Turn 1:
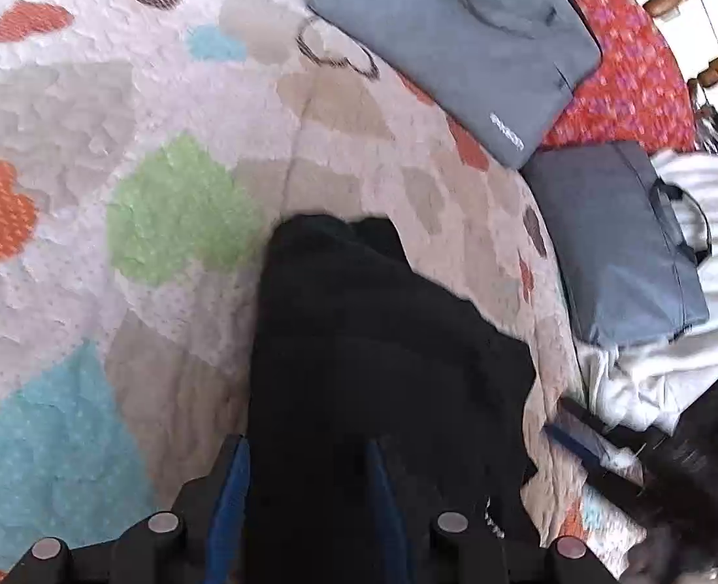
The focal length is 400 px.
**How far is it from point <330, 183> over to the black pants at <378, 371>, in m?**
0.154 m

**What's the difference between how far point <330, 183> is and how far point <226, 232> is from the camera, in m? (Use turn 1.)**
0.069 m

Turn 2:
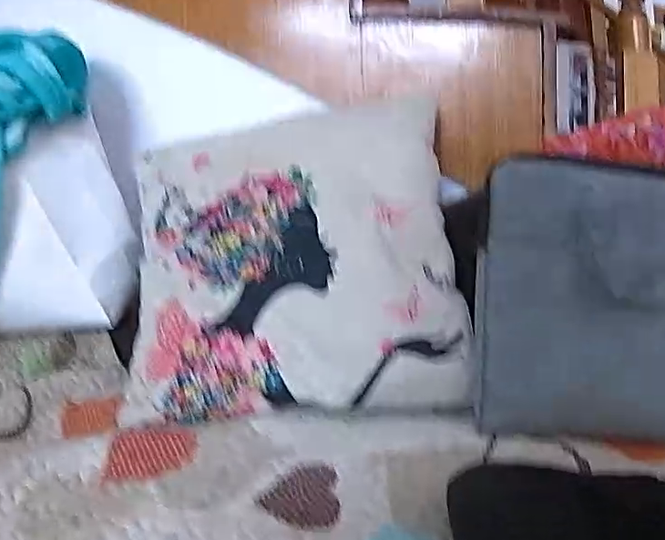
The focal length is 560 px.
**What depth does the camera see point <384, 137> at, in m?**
0.603 m

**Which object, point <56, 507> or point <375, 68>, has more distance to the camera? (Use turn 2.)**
point <375, 68>

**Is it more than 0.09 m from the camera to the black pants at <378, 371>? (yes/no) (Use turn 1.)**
yes

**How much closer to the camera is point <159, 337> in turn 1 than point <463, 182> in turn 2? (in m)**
0.573 m

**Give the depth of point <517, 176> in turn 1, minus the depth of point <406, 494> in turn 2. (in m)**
0.164 m

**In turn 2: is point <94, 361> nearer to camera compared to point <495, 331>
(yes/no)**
no

